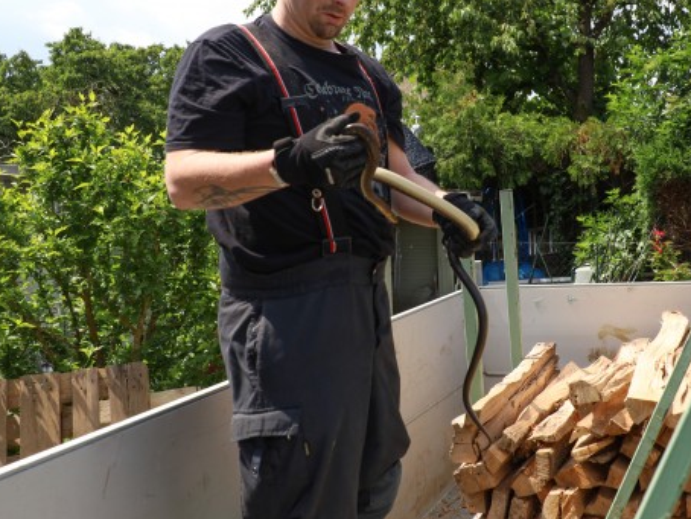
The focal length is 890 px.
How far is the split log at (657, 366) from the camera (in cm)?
314.3
